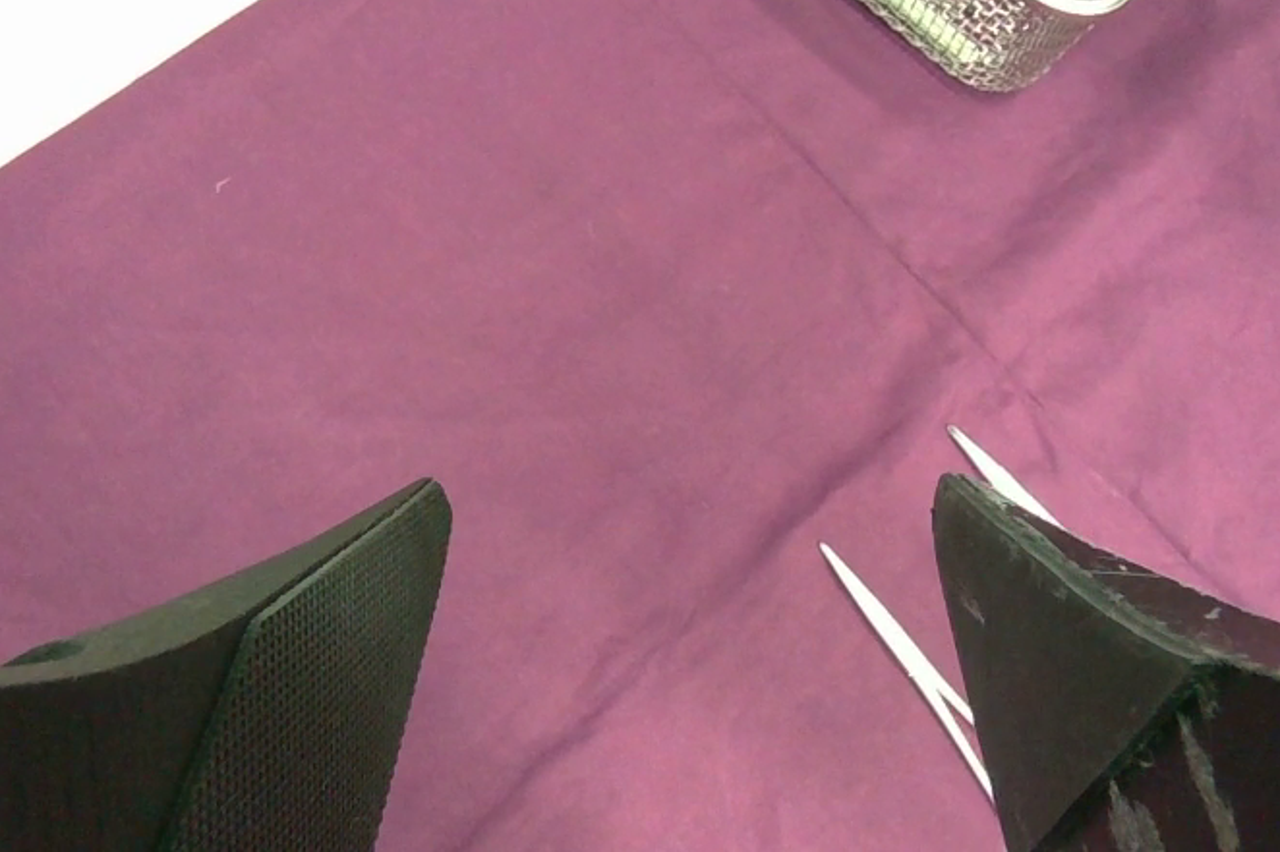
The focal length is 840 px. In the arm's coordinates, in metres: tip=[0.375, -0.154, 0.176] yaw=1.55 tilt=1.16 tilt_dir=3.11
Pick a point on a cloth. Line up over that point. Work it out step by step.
Cloth: pixel (553, 228)
Going straight down, the gripper lands at: (669, 568)
Offset right in the picture ≈ -0.048 m
Offset up in the picture ≈ 0.128 m
Picture right, in the arm's axes = (cos(yaw), sin(yaw)) = (cos(1.55), sin(1.55)) = (0.021, 1.000)
Picture up, in the arm's axes = (-sin(yaw), cos(yaw)) = (-1.000, 0.021)
Move = offset right × picture right + offset up × picture up = -0.048 × (0.021, 1.000) + 0.128 × (-1.000, 0.021) = (-0.129, -0.045) m
Goal = tip + move = (0.375, -0.154) + (-0.129, -0.045) = (0.246, -0.199) m
Length of the move = √((-0.129)² + (-0.045)²) = 0.137 m
Lined up to begin with (within 0.02 m)? 0.137 ≥ 0.02, so no
